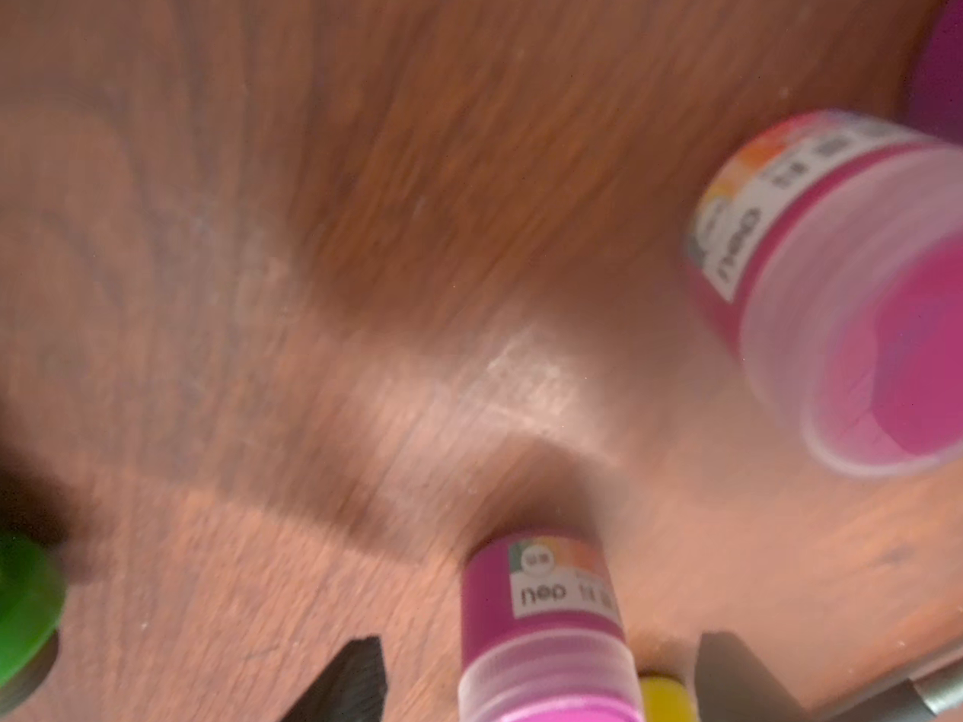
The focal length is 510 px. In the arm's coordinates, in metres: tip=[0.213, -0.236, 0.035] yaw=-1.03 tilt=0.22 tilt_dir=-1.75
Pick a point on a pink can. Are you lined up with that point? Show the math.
Pink can: pixel (536, 602)
Spot straight below the gripper: (545, 650)
Gap right in the picture ≈ -0.001 m
Gap up in the picture ≈ 0.005 m
Picture right, in the arm's axes = (cos(yaw), sin(yaw)) = (cos(-1.03), sin(-1.03)) = (0.515, -0.857)
Picture up, in the arm's axes = (-sin(yaw), cos(yaw)) = (0.857, 0.515)
Move = gap right * picture right + gap up * picture up = -0.001 * (0.515, -0.857) + 0.005 * (0.857, 0.515) = (0.004, 0.003) m
Goal = tip + move = (0.213, -0.236) + (0.004, 0.003) = (0.217, -0.233) m
Length of the move = sqrt(0.004^2 + 0.003^2) = 0.005 m
Lined up (within 0.02 m)? 0.005 < 0.02, so yes
